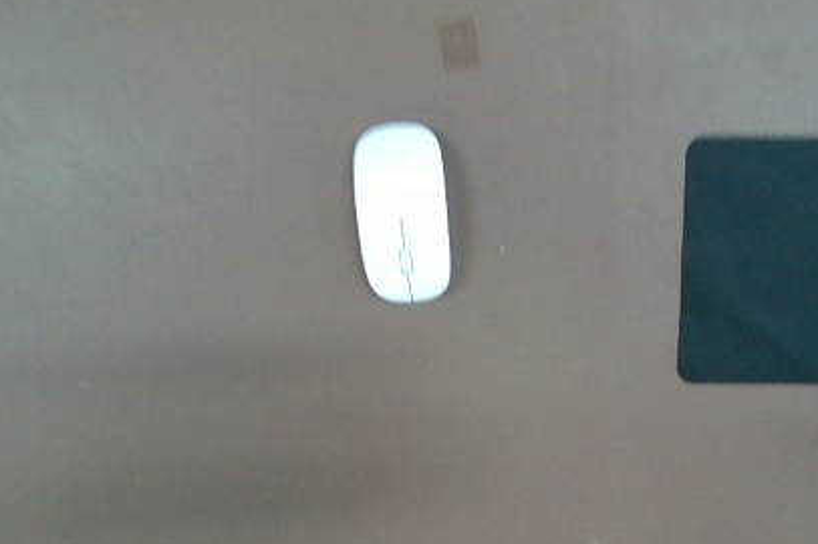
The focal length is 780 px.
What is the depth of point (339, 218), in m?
0.515
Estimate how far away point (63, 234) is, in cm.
52.2
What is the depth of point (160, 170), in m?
0.512
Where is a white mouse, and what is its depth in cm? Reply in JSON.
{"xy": [397, 172], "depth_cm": 49.6}
